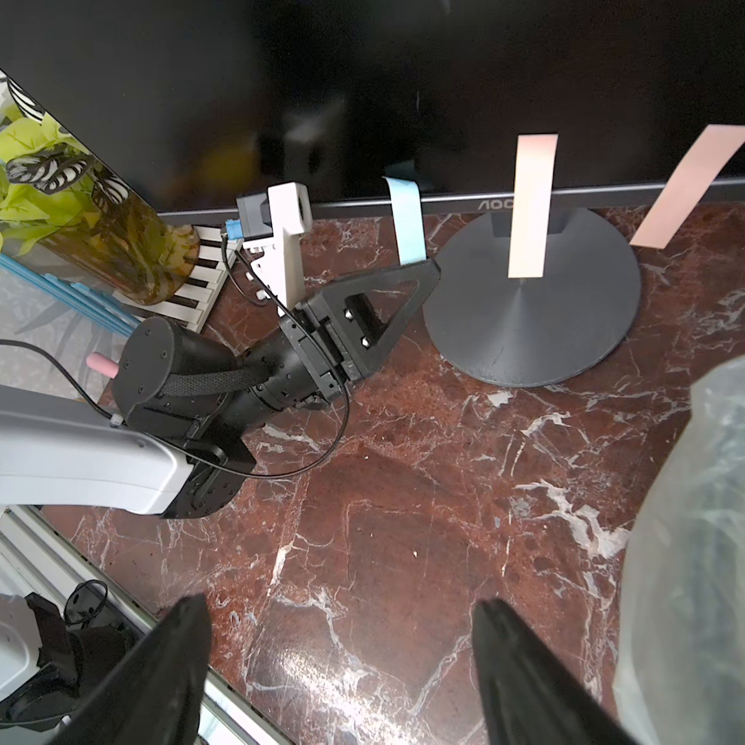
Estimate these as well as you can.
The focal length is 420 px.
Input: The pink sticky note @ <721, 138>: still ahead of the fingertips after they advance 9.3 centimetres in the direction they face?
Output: Yes.
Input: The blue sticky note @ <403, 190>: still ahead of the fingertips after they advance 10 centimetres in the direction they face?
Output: Yes.
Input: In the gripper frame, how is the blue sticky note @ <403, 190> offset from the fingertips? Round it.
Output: Right by 4 centimetres, then up by 7 centimetres, then forward by 24 centimetres.
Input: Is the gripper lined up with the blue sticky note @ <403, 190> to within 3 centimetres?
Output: No.
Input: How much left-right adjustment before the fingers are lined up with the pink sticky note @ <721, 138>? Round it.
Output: Right by 18 centimetres.
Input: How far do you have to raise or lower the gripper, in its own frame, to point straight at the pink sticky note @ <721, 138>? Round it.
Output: Up by 9 centimetres.
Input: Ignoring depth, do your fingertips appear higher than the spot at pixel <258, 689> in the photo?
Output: Yes.
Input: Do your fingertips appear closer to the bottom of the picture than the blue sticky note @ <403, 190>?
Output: Yes.
